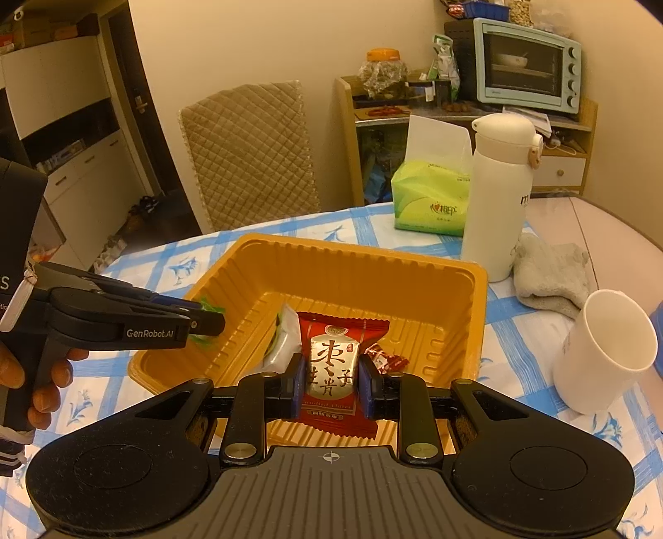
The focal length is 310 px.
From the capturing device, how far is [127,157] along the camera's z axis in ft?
7.54

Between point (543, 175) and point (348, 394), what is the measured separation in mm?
1101

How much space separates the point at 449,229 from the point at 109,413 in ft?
1.59

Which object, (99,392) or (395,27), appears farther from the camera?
(395,27)

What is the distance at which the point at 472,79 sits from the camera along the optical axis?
29.51 inches

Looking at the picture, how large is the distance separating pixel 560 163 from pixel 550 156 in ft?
0.21

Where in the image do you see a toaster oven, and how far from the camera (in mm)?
[526, 66], 677 mm

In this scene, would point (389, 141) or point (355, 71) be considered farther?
point (389, 141)

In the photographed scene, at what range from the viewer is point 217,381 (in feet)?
0.94

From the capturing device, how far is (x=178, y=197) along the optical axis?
2704mm

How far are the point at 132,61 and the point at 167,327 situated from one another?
328.7 centimetres

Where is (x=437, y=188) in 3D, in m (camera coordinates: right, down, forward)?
(0.139, -0.129, 0.376)

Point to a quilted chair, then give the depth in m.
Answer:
[249, 154], 0.968 m

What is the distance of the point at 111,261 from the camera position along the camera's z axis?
1.94 m

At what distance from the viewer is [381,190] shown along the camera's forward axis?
95.9cm

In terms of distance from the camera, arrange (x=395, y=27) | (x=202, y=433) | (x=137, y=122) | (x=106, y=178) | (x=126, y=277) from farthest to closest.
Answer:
(x=137, y=122) > (x=106, y=178) > (x=395, y=27) > (x=126, y=277) > (x=202, y=433)

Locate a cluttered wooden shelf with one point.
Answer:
(352, 108)

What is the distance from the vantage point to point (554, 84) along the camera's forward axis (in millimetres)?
687

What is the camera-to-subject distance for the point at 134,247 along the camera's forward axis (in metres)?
2.13

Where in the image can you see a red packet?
[332,364]

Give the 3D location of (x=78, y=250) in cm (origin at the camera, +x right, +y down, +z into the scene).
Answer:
(-188.9, -26.9, 172.0)
